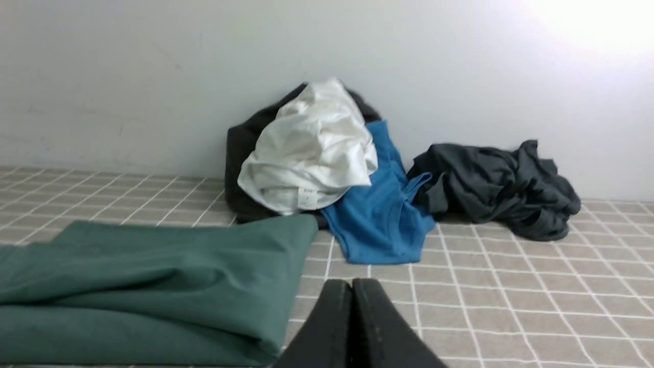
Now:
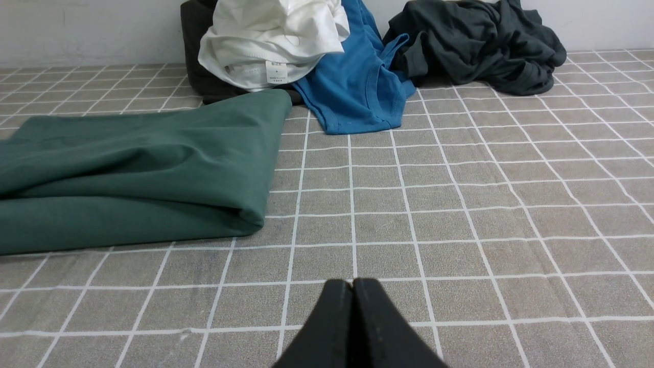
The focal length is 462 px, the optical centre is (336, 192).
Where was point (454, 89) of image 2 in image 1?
[473, 227]
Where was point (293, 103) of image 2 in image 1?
[319, 228]
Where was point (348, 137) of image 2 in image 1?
[368, 267]
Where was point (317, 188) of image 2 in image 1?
hidden
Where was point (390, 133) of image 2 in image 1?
[409, 267]
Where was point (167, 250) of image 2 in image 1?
out of view
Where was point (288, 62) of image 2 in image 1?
[319, 190]
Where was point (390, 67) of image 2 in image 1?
[413, 202]
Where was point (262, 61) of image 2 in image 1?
[296, 188]
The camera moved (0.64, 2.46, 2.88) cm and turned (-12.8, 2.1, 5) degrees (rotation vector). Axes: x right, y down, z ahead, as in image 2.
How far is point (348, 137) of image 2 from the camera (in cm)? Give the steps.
Same point in image 1: (368, 267)
Lens distortion: small
Without the rotation = (368, 267) rotated by (12.8, -2.1, -5) degrees = (353, 161)
Disparity in y = 161 − 137 = 24 px
Pixels from centre = 161 − 192 = -31 px
Depth = (focal length × move down − pixels from centre × move ahead) / disparity = (462 × 2.46 − (-31) × 2.88) / 24 = (1136.52 − (-89.28)) / 24 = 1225.8 / 24 = 51.1 cm
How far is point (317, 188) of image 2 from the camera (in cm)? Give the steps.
Same point in image 1: hidden, so can't triangulate
Depth ≈ 43.4 cm
